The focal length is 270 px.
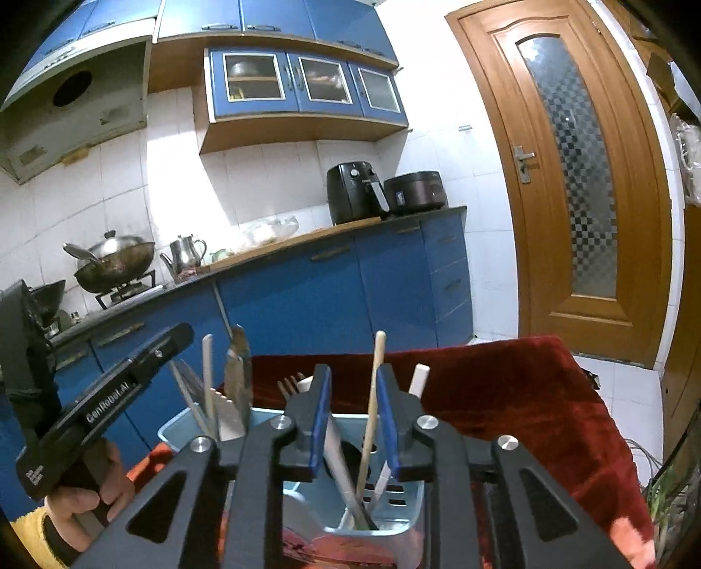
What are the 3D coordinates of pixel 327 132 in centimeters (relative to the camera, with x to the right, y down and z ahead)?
(-12.4, -88.8, 118.8)

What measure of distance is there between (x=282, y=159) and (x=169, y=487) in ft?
4.614

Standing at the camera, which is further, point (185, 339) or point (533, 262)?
point (533, 262)

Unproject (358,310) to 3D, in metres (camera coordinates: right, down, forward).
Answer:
(0.025, 0.021, 0.924)

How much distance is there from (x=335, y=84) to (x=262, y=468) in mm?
1418

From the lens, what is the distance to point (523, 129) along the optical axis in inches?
33.55

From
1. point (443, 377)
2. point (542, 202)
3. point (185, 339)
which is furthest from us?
point (542, 202)

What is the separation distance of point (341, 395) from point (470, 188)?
4.211 feet

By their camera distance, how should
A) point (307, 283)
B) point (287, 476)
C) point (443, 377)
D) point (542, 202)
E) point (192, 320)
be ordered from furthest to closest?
point (542, 202) → point (307, 283) → point (192, 320) → point (443, 377) → point (287, 476)

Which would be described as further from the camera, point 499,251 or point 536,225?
point 499,251

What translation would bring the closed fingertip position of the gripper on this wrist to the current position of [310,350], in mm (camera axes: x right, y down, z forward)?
(-128, 107, 689)

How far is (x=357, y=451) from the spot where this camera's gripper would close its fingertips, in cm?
6.1

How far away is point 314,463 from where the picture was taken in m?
0.067

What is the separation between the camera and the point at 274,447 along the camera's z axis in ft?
0.225

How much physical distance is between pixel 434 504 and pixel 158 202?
1250 mm

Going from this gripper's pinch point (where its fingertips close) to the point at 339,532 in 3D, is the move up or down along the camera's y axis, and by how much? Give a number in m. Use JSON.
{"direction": "down", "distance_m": 0.083}

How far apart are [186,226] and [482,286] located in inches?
59.46

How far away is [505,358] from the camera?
323mm

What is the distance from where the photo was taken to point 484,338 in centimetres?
147.8

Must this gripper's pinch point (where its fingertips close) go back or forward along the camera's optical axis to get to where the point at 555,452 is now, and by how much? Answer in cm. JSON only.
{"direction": "forward", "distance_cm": 3.1}

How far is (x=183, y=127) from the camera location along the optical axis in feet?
2.779

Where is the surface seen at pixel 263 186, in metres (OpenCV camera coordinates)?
(-0.420, -0.558, 1.145)

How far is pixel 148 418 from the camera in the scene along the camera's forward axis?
513 mm

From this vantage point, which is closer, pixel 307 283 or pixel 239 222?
pixel 307 283

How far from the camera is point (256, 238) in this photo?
875mm

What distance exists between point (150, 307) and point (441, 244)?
3.862 ft

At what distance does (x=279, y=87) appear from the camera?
0.806m
